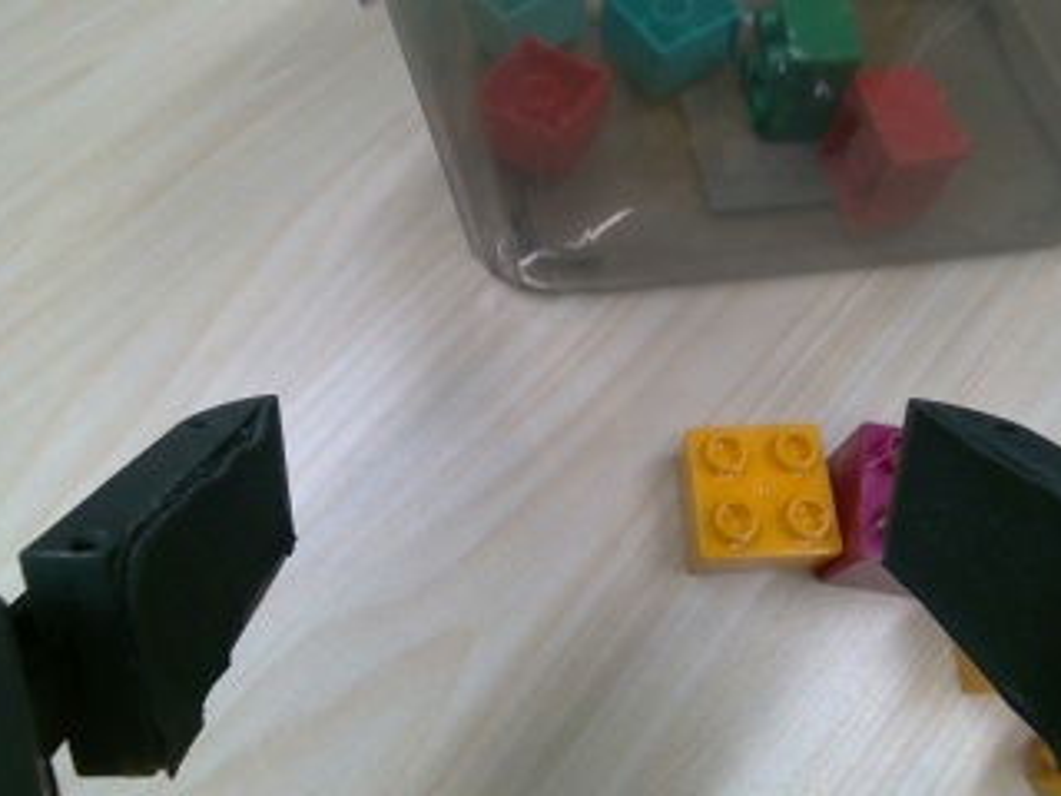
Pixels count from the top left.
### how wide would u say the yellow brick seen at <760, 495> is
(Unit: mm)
Around 33 millimeters, I'd say.

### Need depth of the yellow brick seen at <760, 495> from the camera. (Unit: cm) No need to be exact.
Close to 17 centimeters.

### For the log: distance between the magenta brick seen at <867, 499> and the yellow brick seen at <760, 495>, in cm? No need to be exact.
2 centimeters or so.

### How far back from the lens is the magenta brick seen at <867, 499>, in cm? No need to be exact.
Maybe 16 centimeters.

